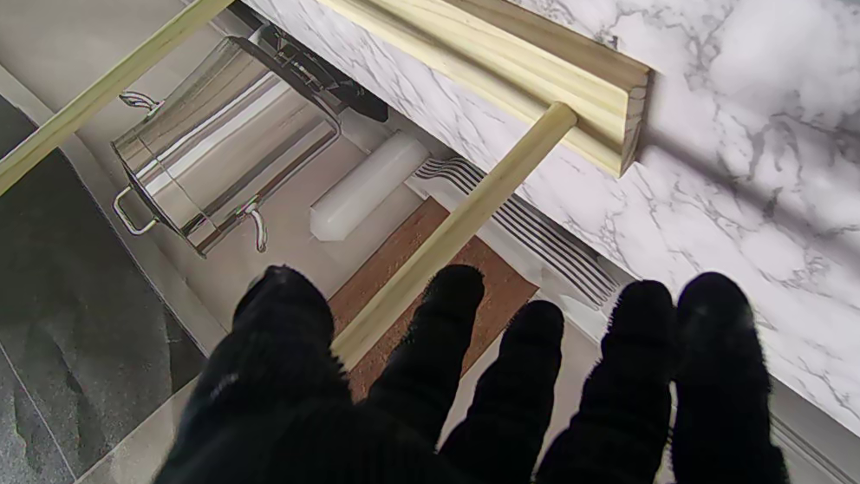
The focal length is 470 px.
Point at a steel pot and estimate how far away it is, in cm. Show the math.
Position in the image: (240, 127)
Endpoints: (160, 221), (269, 55)
Size in pixels = √((269 − 160)² + (221 − 55)²) = 199 px
Physical size ≈ 27.6 cm
Distance from the camera = focal length × physical size ÷ size in pixels = 470 × 27.6 ÷ 199 = 65.2 cm
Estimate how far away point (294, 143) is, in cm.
61.5
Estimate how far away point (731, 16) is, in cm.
14.7
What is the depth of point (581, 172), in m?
0.324
